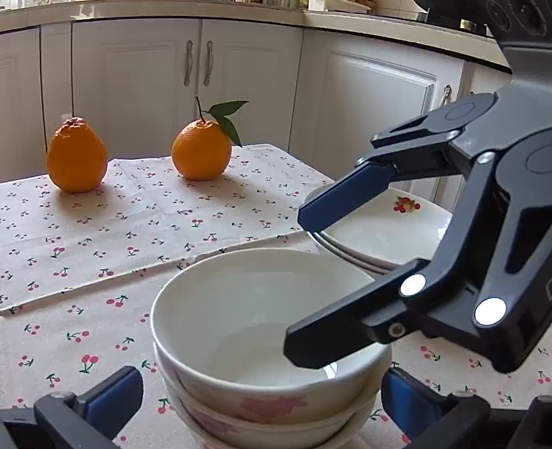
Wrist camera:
Depth of the surface at 286,308 from the viewer? Report lengths in meters. 0.212 meters
How far away from the viewer does the surface at 307,41 sit? Report lengths in meters. 1.265 meters
Quick one: depth of the surface at 278,446? Report lengths in meters. 0.142 meters
Who's closer to the camera, the surface at 51,5 or the surface at 10,291? the surface at 10,291
From the camera, how far is the surface at 496,185? Report lengths in meters. 0.116 meters
how far is the surface at 286,308 from the surface at 307,41 in real life
Report lengths in meters. 1.260 meters
